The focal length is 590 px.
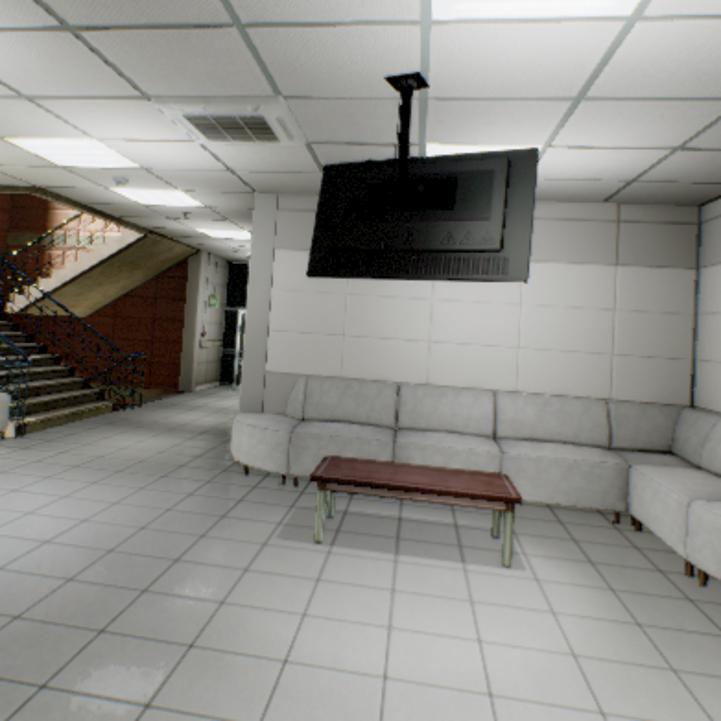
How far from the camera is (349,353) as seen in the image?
7.05m

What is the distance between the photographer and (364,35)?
306 centimetres

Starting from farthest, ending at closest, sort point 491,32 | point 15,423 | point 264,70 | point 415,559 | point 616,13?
point 15,423 → point 415,559 → point 264,70 → point 491,32 → point 616,13

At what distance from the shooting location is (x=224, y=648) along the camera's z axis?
10.4ft

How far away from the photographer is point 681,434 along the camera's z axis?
20.9 feet

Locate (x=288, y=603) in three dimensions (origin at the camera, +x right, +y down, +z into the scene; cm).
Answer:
(-45, 146, 374)

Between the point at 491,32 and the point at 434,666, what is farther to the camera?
the point at 434,666

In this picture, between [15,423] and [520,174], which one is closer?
[520,174]

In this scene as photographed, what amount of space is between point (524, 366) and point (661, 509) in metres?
2.14

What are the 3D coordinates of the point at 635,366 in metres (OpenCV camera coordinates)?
(3.00, 0.02, 6.77)

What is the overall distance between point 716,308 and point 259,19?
547 cm

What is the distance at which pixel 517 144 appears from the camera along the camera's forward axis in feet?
15.7

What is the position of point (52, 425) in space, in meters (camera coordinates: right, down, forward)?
(-4.43, 0.90, 8.30)

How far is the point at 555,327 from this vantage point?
6.82m

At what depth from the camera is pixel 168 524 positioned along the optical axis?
4880 mm

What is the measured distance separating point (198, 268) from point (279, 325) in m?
6.99

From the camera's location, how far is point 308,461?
6.24 metres

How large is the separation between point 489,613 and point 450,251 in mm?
2252

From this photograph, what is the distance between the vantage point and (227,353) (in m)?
15.4

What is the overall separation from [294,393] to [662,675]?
14.6 ft

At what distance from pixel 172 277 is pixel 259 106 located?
32.9ft

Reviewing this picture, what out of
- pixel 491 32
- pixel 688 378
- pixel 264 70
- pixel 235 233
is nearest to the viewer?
pixel 491 32

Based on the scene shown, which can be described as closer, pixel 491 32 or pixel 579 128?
pixel 491 32
